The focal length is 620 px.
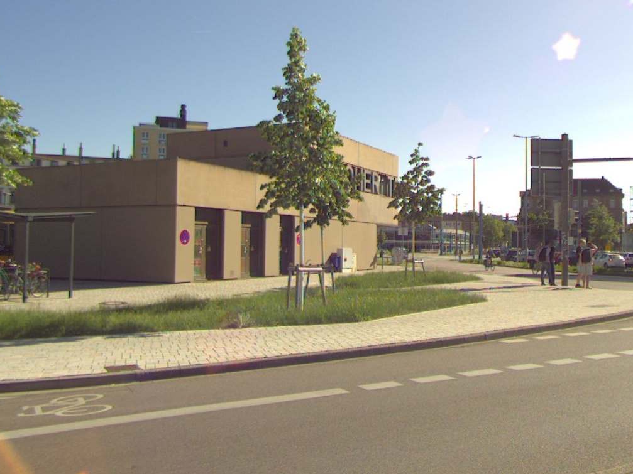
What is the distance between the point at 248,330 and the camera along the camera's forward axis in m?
10.4

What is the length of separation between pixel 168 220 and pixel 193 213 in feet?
5.12

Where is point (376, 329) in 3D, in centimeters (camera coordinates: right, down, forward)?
(98, 144, 1004)

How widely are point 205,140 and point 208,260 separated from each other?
10.8 meters

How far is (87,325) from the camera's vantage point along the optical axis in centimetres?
1136

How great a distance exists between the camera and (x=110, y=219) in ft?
83.1

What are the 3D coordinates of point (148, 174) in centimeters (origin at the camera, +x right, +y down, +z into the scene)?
(-638, -233, 2434)

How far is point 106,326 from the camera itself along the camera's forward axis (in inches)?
447

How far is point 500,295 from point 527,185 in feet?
31.4

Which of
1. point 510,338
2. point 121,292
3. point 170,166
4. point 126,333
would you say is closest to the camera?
point 510,338

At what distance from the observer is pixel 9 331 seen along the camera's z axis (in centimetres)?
1105

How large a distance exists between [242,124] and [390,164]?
1242 cm

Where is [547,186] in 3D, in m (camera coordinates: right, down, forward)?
(9.90, -2.10, 25.65)

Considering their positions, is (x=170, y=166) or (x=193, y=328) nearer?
(x=193, y=328)

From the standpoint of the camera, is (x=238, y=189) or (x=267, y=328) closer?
(x=267, y=328)

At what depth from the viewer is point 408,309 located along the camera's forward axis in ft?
44.8

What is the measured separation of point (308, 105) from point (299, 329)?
5330mm

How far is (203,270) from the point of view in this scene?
2560 cm

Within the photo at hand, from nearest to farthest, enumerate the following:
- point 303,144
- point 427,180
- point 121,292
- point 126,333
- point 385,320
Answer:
point 126,333 → point 385,320 → point 303,144 → point 121,292 → point 427,180

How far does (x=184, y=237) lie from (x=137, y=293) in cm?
503

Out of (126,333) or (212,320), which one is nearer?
(126,333)

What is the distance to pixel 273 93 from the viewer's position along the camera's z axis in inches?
548

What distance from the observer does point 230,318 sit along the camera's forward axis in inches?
466
